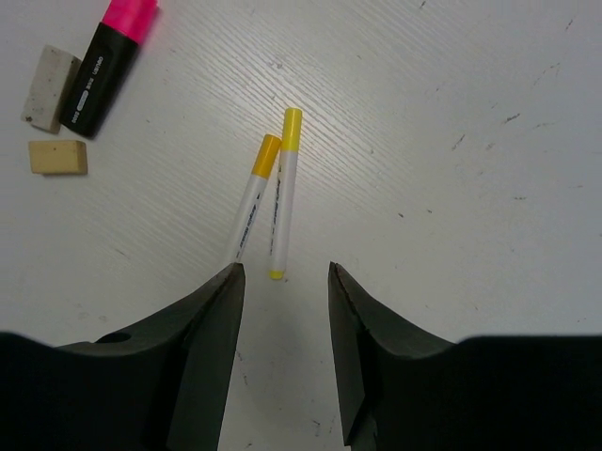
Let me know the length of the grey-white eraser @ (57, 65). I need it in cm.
approximately 5.4cm

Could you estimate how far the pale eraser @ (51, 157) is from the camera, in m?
approximately 0.249m

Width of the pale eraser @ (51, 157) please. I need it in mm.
approximately 22mm

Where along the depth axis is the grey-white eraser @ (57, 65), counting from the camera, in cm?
approximately 24.6cm

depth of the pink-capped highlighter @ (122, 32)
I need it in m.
approximately 0.241m

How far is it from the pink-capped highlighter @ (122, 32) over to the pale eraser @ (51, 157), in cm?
approximately 9.7cm

